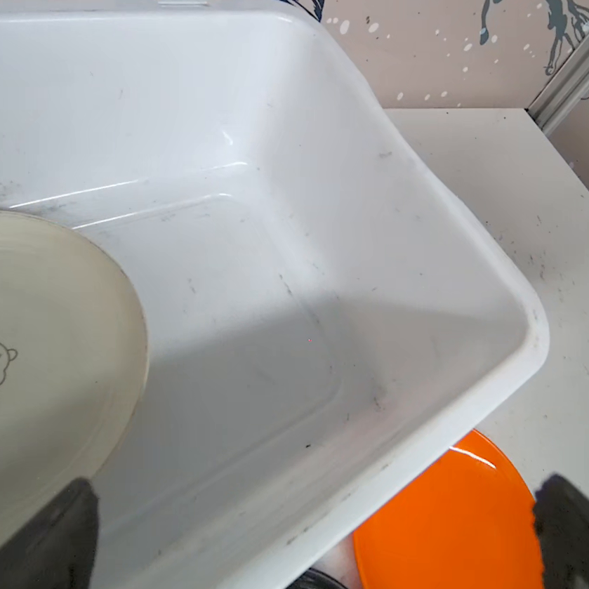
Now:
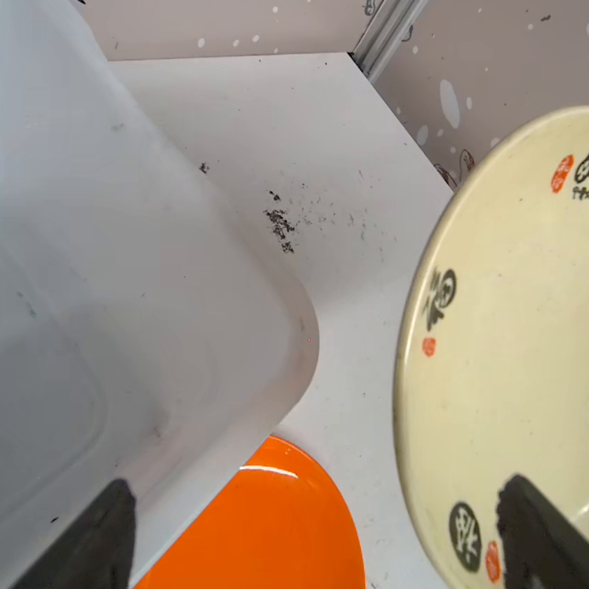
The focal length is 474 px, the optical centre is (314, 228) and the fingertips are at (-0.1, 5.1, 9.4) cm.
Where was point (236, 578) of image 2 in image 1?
[444, 538]
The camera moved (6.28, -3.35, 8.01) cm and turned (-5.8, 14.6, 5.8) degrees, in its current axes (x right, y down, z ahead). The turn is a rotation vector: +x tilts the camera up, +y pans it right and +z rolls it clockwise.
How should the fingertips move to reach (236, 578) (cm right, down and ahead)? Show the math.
Same point in image 1: (444, 538)
Lens distortion: small
Without the rotation = (444, 538) rotated by (5.8, -14.6, -5.8) degrees = (342, 455)
Shift in y = 455 − 578 = -123 px
Pixels from centre = 455 − 228 = 227 px
Depth = (focal length × move down − pixels from centre × move ahead) ÷ shift = (474 × (-3.35) − 227 × 8.01) ÷ (-123) = (-1587.9 − 1818.27) ÷ (-123) = -3406.17 ÷ (-123) = 27.7 cm
Right of the camera ≈ -4.5 cm
Down from the camera ≈ 19.2 cm
Offset = (right, down, depth) − fingertips = (-4.5, 19.2, 27.7) − (-0.1, 5.1, 9.4) = (-4.4, 14.1, 18.3) cm
Between the fingers? no
